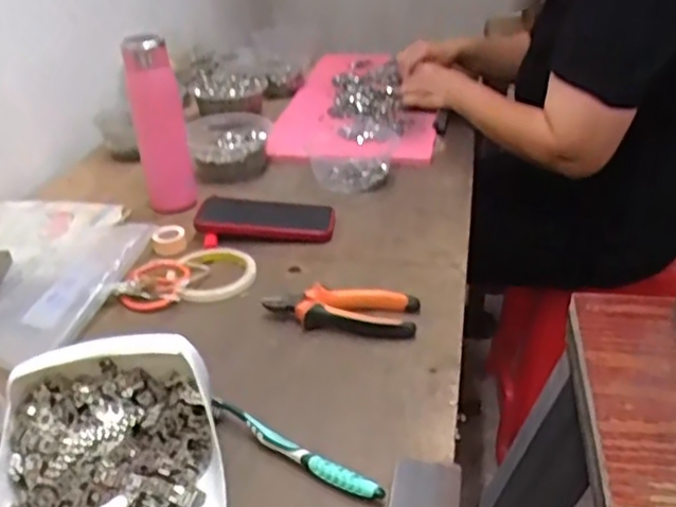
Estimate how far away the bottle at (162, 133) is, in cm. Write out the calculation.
Edges: (140, 34), (176, 212)
True size across the view ~ 23.1 cm
Apparent size = sqrt((176 - 140)**2 + (212 - 34)**2) = 182 px
Focal length ~ 700 px
Depth = focal length * true size / apparent size = 700 * 23.1 / 182 = 88.8 cm
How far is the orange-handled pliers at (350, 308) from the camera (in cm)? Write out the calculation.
Edges: (262, 305), (414, 323)
True size across the view ~ 15.1 cm
Apparent size = sqrt((414 - 262)**2 + (323 - 305)**2) = 153 px
Depth = focal length * true size / apparent size = 700 * 15.1 / 153 = 69.1 cm
